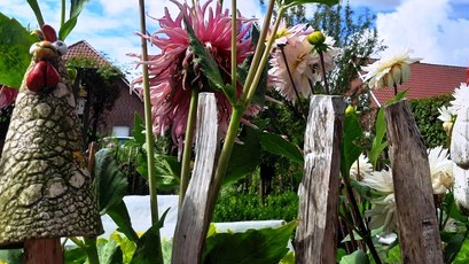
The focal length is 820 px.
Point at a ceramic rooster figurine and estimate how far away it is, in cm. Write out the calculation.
Location: (41, 161)
Endpoints: (37, 239), (51, 28)
Apparent size = sqrt((51 - 37)^2 + (239 - 28)^2) = 211 px
True size ≈ 21.8 cm
Depth = focal length * true size / apparent size = 820 * 21.8 / 211 = 84.7 cm
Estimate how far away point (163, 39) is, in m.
0.985
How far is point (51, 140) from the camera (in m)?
0.857
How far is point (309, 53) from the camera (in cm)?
135.3
